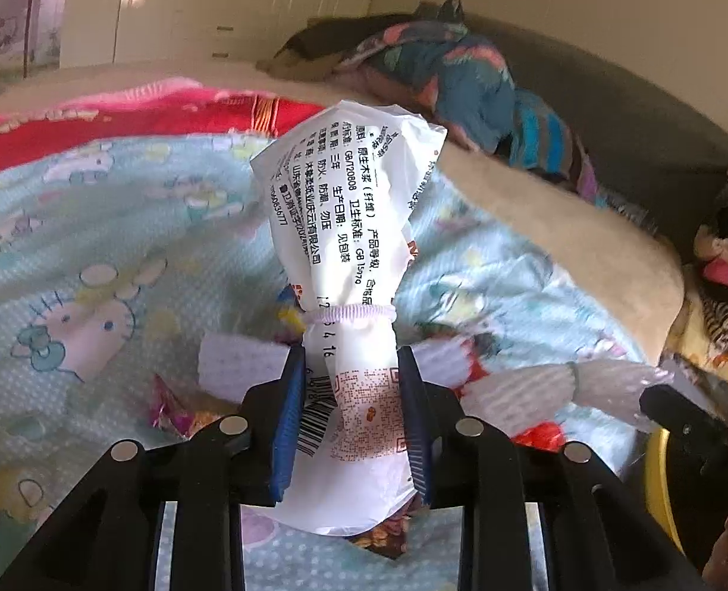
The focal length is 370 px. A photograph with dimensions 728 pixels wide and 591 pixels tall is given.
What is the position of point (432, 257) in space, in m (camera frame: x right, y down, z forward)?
(0.077, -0.042, 0.403)

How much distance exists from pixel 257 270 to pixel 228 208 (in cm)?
10.7

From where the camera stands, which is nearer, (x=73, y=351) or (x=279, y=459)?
(x=279, y=459)

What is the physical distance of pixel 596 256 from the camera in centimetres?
67.9

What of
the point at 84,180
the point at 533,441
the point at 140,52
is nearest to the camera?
the point at 533,441

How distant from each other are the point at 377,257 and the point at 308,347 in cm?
3.6

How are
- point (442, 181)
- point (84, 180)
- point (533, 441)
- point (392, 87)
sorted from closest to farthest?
point (533, 441) → point (84, 180) → point (442, 181) → point (392, 87)

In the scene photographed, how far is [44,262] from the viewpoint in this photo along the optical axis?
22.9cm

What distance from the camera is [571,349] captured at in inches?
14.40

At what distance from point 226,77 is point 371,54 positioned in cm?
59.4

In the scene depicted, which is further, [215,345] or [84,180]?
[84,180]

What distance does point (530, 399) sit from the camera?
17.8cm

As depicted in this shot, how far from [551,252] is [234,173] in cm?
55.2

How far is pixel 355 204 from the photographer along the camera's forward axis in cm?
11.2

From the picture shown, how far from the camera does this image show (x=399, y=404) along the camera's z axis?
108 mm

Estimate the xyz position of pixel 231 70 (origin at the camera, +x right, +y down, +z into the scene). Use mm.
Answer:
(-571, -961, 1280)

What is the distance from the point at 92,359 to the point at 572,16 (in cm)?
235.6

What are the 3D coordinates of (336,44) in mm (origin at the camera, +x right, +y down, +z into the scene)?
(-110, -1059, 1279)

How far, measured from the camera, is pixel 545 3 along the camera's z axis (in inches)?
55.35

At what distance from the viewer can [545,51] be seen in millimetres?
1399

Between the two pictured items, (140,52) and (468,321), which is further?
(140,52)

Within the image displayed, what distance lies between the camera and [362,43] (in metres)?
1.25

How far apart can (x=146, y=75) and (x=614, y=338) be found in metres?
1.45
